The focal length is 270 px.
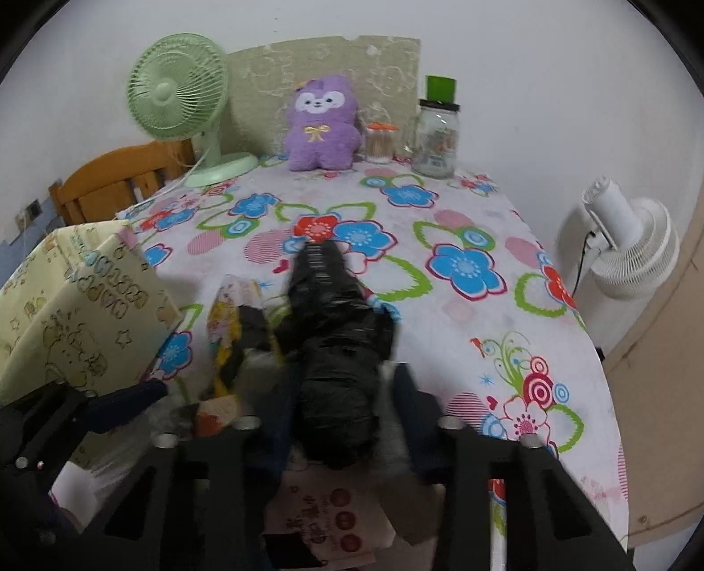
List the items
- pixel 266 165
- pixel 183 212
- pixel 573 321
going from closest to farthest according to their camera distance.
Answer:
1. pixel 573 321
2. pixel 183 212
3. pixel 266 165

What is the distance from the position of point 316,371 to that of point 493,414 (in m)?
0.119

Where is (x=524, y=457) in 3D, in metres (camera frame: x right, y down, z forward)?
(0.050, 0.048, 0.056)

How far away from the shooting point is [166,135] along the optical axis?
13.91 inches

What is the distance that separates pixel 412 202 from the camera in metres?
0.353

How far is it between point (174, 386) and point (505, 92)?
2.316ft

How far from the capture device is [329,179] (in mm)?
425

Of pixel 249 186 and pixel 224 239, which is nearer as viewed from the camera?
pixel 224 239

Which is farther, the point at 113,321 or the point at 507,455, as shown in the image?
the point at 113,321

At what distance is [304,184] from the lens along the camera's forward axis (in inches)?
16.11

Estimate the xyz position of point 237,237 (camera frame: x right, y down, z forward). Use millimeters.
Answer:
(-129, -56, 290)

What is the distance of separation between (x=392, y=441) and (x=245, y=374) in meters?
0.071

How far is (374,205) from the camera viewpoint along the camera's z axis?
0.341m

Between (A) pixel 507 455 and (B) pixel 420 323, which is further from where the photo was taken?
(B) pixel 420 323

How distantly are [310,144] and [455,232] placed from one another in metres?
0.298

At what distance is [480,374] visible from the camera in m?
0.161

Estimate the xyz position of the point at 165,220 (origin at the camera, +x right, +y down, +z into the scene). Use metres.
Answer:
(-0.290, -0.108, 0.350)

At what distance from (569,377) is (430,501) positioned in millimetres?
156

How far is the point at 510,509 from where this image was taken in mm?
47

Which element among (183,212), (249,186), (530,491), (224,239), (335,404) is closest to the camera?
(530,491)

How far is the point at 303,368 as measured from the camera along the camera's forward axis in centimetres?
10.0

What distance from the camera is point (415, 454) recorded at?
6.8cm

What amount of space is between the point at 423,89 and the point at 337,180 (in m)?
0.294
